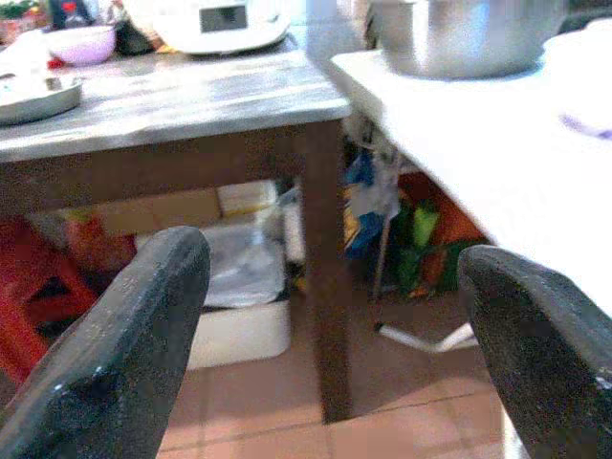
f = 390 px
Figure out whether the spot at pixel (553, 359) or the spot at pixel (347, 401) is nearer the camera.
The spot at pixel (553, 359) is the nearer one.

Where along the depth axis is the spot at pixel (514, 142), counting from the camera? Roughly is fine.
About 307 mm.

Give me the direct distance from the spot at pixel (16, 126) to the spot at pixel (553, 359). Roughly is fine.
About 576 mm apart.

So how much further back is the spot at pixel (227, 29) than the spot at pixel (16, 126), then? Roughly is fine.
The spot at pixel (227, 29) is 270 mm farther back.

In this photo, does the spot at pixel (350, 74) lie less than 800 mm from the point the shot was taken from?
yep

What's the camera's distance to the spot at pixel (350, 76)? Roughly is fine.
The depth is 585 mm.

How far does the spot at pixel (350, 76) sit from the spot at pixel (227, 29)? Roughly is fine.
approx 302 mm

